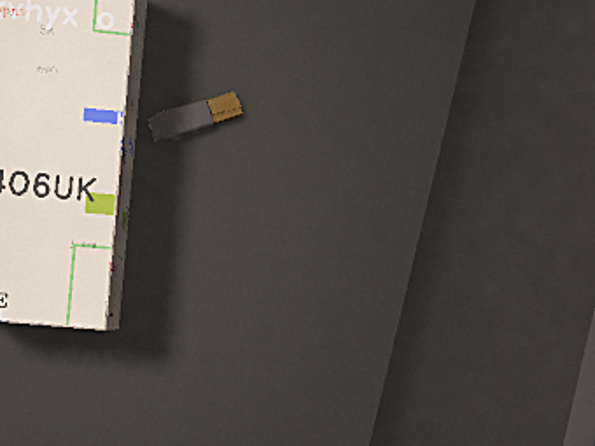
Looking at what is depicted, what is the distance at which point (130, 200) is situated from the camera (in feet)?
1.504

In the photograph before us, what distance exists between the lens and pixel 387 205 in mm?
476

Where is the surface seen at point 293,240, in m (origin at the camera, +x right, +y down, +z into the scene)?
(-0.002, 0.009, 0.467)

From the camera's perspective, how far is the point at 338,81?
1.573 ft

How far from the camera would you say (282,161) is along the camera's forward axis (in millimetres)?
471

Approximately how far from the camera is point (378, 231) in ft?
1.555

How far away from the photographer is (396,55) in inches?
19.10

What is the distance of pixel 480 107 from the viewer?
0.429m

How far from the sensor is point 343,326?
18.35 inches

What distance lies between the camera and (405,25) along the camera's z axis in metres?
0.488
